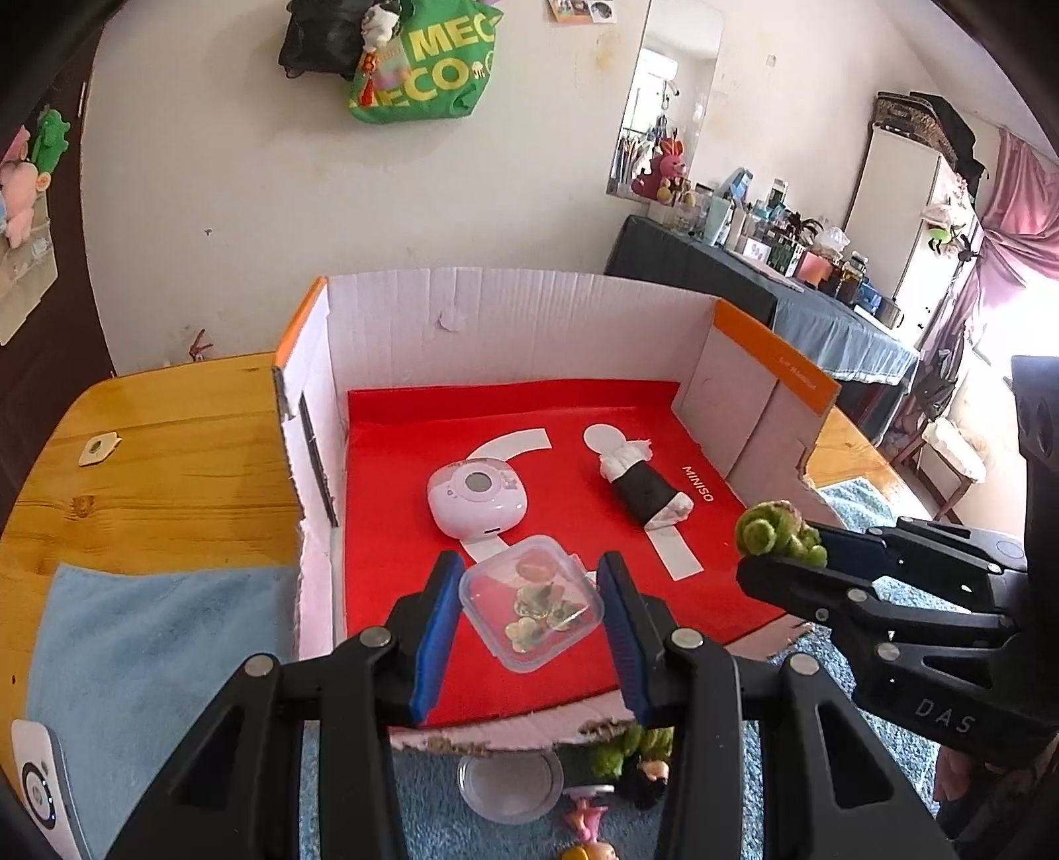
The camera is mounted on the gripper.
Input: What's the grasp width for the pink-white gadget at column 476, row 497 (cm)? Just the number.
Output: 5.1
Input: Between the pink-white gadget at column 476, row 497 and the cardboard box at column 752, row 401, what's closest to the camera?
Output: pink-white gadget
